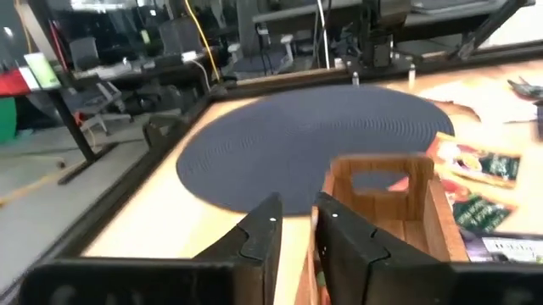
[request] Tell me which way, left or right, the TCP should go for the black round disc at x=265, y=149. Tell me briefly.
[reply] Measured against the claw, the black round disc at x=265, y=149 lies left.
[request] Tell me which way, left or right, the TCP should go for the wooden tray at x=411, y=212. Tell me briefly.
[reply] Measured against the claw, the wooden tray at x=411, y=212 lies right.
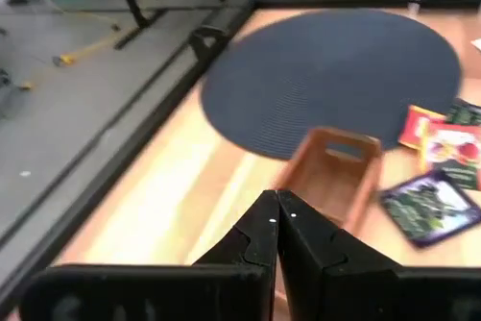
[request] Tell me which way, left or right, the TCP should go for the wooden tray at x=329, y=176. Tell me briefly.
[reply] Measured against the claw, the wooden tray at x=329, y=176 lies right.
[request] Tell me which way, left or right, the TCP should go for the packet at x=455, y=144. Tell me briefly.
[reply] Measured against the claw, the packet at x=455, y=144 lies right.
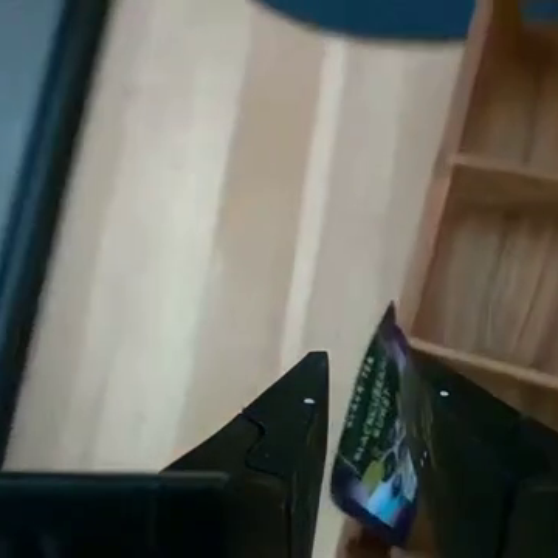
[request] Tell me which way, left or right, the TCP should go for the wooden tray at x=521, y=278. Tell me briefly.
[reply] Measured against the claw, the wooden tray at x=521, y=278 lies right.
